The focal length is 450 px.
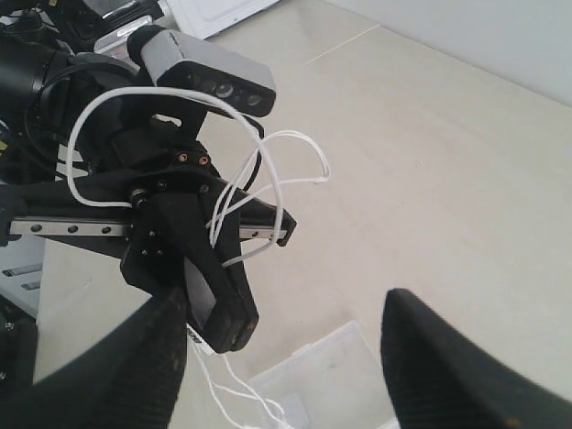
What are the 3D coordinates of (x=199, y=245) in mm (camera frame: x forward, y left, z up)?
(214, 41, -14)

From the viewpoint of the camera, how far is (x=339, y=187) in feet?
1.910

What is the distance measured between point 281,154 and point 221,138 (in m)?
0.151

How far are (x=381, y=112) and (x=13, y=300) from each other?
135.7cm

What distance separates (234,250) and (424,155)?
1.348 ft

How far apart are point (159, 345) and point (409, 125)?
58.2cm

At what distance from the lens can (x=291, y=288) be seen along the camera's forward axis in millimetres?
494

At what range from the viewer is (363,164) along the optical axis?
0.598 m

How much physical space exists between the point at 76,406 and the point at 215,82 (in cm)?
17.5

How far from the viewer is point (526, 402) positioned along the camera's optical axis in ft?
0.231

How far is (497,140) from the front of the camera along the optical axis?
54.3cm

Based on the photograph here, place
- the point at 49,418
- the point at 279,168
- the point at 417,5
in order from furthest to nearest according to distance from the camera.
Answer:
the point at 417,5 > the point at 279,168 > the point at 49,418

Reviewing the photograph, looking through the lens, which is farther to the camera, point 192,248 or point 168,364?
point 192,248

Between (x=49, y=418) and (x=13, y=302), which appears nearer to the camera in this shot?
(x=49, y=418)

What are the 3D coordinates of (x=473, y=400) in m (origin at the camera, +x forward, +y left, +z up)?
(0.071, -0.029, -0.028)

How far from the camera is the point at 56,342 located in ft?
1.869

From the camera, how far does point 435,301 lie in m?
0.426

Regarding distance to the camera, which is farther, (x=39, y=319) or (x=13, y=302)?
(x=13, y=302)

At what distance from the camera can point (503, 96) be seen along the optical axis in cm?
59.6

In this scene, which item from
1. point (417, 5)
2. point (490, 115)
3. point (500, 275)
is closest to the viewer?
point (500, 275)

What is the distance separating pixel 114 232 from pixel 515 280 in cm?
35.0

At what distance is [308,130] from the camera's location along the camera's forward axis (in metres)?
0.703

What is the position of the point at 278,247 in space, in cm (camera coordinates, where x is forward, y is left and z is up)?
(54.5, 0.9, -4.0)
